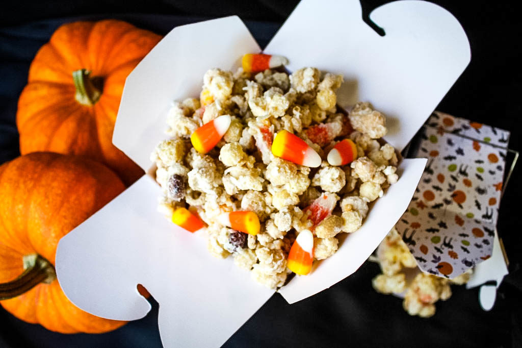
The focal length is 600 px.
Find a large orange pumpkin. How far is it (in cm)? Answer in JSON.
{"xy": [81, 92], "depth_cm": 32.9}
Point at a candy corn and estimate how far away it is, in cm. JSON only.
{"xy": [261, 62], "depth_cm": 29.5}
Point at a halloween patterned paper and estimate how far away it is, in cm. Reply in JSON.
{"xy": [455, 195], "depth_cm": 33.4}
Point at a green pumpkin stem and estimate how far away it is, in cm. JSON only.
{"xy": [86, 87], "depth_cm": 32.8}
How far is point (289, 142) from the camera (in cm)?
26.5
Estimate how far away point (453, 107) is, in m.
0.39
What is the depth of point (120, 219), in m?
0.28
